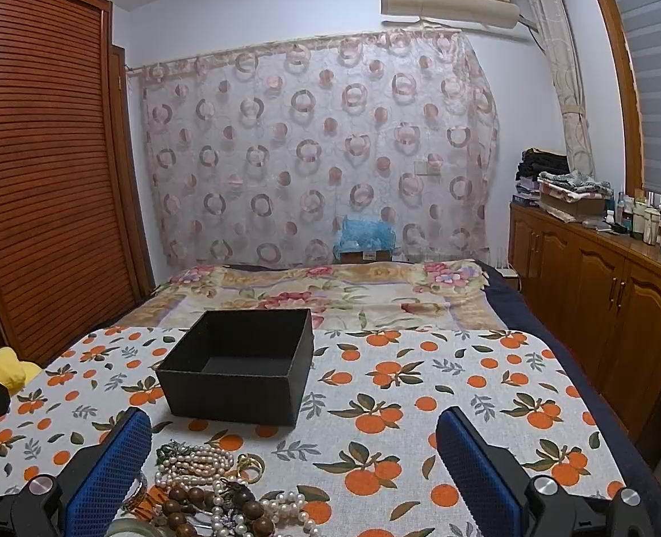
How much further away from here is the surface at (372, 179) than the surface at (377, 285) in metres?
Estimated 0.75 meters.

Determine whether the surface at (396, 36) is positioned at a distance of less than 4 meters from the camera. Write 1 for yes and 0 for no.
1

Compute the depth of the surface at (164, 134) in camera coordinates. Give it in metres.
I'd say 2.08 meters.

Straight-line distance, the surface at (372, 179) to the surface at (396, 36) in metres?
Straight line: 0.99 meters.

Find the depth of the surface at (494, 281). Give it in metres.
Somewhere near 1.35 meters.

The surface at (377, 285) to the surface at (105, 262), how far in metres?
1.09 meters

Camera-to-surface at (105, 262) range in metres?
I'd estimate 1.17 meters.

